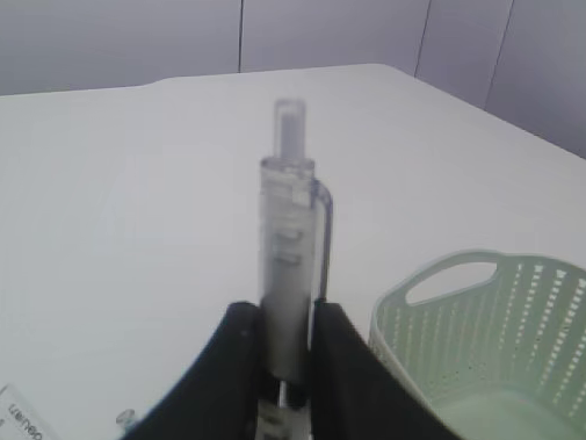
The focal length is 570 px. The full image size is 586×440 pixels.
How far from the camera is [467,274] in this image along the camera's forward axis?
0.475 m

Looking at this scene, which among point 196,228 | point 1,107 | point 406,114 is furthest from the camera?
point 406,114

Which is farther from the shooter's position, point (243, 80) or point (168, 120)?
point (243, 80)

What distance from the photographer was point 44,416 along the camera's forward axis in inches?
12.53

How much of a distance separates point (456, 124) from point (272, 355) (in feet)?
2.370

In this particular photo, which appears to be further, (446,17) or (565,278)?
(446,17)

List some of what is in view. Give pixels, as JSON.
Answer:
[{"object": "clear pen", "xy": [291, 250]}]

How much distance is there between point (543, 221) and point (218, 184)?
12.64 inches

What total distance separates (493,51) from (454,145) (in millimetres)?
346

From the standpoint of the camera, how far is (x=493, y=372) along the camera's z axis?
1.197 feet

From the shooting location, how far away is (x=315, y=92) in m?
0.848

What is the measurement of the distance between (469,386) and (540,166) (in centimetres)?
40.8

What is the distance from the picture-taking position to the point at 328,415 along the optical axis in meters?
0.095

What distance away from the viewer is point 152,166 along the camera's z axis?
588mm

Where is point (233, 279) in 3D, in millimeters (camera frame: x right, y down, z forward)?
(-46, 45, 440)

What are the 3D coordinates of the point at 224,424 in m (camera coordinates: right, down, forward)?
(-0.009, 0.027, 0.077)

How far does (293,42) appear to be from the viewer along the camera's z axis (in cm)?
100.9

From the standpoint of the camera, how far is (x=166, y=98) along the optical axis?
765mm
